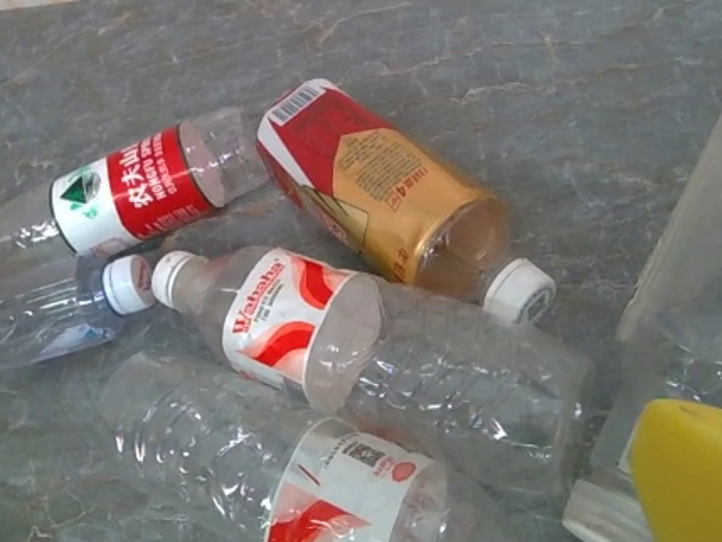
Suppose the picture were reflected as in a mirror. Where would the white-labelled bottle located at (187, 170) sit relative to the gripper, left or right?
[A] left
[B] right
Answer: [B] right
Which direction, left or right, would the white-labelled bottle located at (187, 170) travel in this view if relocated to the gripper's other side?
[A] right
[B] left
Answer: [A] right
